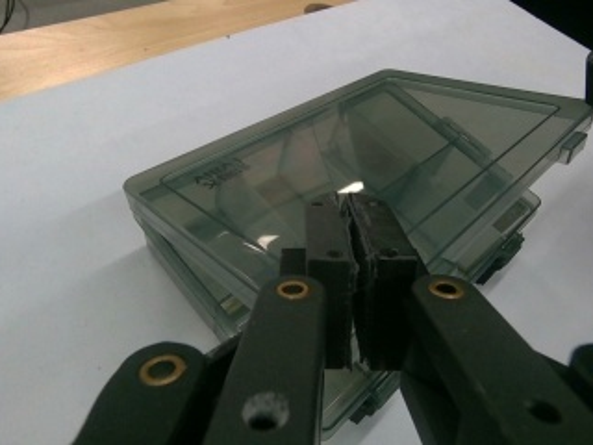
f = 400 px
- Checking: how far is the surface at (21, 254) from my camera right now?
- The surface at (21, 254) sits about 20.3 cm away.
- Can you estimate how far the surface at (60, 358) is from the surface at (484, 280)?
- roughly 22.8 cm
- Give the 3D distance separating the surface at (19, 282) and the surface at (143, 177).
- Roughly 7.9 cm.
- Could you tell me how far apart the surface at (21, 254) and the surface at (371, 171) really are?
- Best guess: 19.2 cm.
- What depth would a depth sensor at the camera report for the surface at (371, 171)?
- Looks like 23.6 cm.
